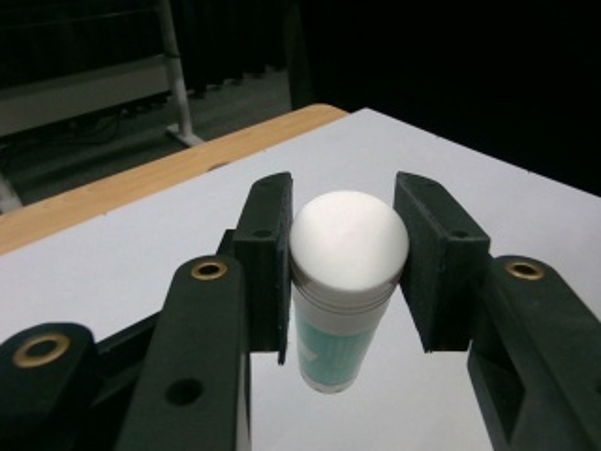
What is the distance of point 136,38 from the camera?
193.4 cm

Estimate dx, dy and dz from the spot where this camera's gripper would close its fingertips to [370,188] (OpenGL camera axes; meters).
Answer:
(0.068, 0.035, -0.334)

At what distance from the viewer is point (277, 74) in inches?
102.68

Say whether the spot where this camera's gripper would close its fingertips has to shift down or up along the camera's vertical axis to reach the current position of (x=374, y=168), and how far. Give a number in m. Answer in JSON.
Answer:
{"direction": "up", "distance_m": 0.062}

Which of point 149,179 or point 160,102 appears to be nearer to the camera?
point 149,179

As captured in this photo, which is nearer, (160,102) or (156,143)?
(156,143)

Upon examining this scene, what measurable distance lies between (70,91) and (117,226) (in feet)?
4.689

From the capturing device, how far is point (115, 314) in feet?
1.017

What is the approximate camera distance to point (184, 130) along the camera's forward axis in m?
1.856

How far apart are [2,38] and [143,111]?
66.1 cm

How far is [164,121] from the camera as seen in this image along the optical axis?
2.093m

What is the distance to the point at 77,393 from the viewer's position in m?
0.058

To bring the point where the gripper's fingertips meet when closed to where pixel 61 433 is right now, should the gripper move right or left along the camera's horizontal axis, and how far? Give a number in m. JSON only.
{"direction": "left", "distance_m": 0.039}

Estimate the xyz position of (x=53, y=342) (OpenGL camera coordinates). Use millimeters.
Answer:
(-37, -18, -63)

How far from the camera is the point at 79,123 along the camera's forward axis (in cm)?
197.6

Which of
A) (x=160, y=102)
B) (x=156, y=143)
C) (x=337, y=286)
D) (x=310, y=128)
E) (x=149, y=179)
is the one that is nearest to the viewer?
(x=337, y=286)

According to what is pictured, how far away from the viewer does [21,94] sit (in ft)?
4.763

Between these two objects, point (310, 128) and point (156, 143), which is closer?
point (310, 128)

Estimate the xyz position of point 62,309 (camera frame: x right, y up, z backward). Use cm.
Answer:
(-18.1, -6.4, -31.6)

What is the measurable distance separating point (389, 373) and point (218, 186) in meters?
0.270

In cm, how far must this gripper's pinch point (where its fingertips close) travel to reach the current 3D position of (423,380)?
20.2

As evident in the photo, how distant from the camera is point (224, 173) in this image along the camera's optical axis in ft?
1.531

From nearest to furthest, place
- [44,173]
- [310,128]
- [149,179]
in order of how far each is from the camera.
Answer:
[149,179], [310,128], [44,173]

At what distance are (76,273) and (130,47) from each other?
1.916 m

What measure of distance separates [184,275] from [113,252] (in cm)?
32.6

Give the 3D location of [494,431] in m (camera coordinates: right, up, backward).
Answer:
(0.034, -0.036, -0.069)

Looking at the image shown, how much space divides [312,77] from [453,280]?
149.3 centimetres
